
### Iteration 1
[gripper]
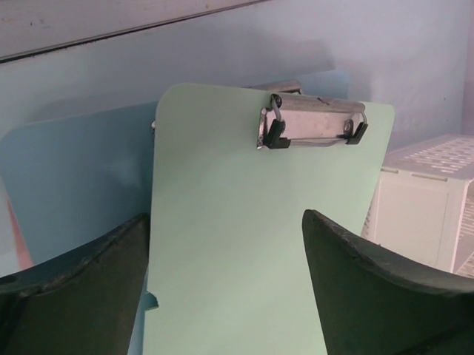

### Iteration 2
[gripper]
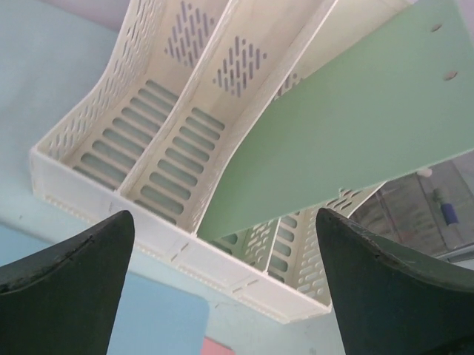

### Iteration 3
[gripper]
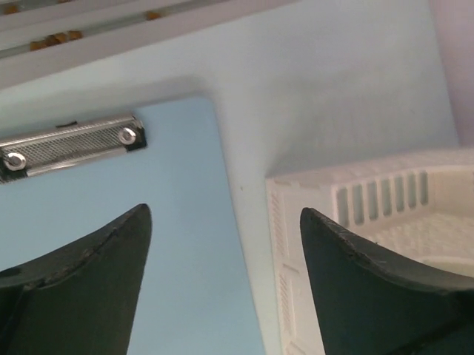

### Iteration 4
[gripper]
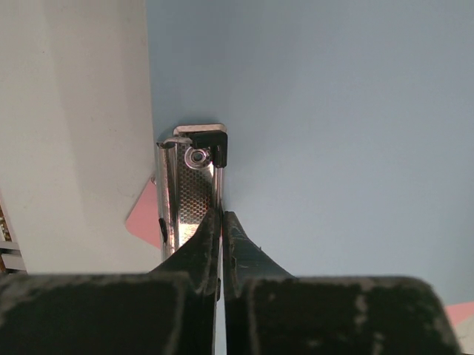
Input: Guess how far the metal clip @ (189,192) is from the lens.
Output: 15.2 centimeters.
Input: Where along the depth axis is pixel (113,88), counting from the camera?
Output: 24.0 centimeters.
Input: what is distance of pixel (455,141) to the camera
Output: 23.4 centimeters.
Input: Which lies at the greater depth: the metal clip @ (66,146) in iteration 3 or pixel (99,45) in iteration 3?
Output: Pixel (99,45) in iteration 3.
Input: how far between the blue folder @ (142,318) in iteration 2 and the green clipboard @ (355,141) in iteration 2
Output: 27.0 centimeters.
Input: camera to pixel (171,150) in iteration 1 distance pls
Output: 13.5 centimeters.
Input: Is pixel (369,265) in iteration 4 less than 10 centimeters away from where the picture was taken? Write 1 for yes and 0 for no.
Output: 0
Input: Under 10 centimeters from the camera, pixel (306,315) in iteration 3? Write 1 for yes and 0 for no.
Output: 0
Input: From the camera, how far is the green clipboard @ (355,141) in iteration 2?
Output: 28.0 centimeters.
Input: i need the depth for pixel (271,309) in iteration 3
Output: 31.9 centimeters.
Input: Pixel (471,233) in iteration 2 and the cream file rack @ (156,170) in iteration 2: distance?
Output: 46.8 centimeters.
